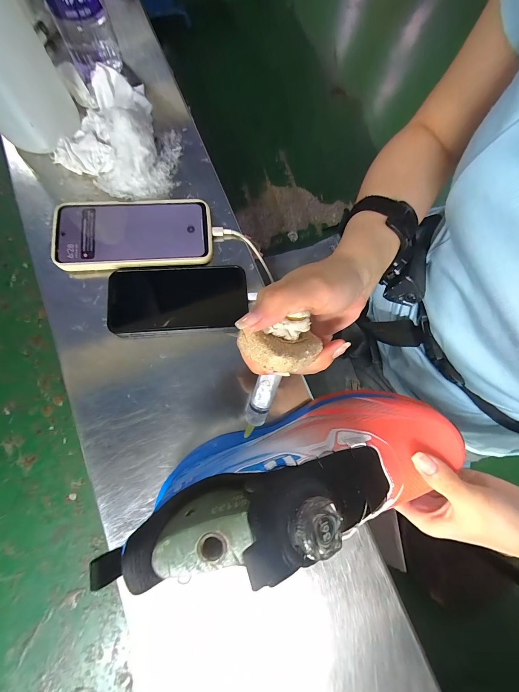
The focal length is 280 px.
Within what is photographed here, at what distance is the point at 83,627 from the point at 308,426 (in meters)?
0.29

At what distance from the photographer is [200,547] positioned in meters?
0.16

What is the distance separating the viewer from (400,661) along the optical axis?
25.5 cm

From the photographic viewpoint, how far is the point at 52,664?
0.854ft

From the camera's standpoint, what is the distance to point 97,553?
0.921 ft

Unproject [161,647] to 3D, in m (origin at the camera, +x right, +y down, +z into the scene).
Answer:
(-0.094, 0.289, 0.268)

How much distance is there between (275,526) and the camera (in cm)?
14.8

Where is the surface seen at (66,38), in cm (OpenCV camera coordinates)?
(-23.0, -36.7, 33.3)

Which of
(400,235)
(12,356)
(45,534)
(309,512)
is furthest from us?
(12,356)

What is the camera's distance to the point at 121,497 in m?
0.27

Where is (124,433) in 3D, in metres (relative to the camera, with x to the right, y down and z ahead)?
(-0.136, 0.088, 0.281)

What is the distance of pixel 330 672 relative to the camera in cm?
24.9

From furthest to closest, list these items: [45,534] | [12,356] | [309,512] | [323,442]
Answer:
1. [12,356]
2. [45,534]
3. [323,442]
4. [309,512]

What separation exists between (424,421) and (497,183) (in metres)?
0.17

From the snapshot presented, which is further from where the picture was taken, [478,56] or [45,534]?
[45,534]

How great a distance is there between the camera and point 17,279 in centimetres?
33.9

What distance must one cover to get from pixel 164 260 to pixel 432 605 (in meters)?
1.14

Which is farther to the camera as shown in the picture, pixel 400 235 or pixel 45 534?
pixel 45 534

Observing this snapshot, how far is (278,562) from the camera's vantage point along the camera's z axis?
0.467ft

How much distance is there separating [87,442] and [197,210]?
0.29m

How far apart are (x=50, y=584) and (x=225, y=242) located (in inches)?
15.75

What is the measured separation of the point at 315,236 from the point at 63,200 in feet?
3.30

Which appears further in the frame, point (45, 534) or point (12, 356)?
point (12, 356)
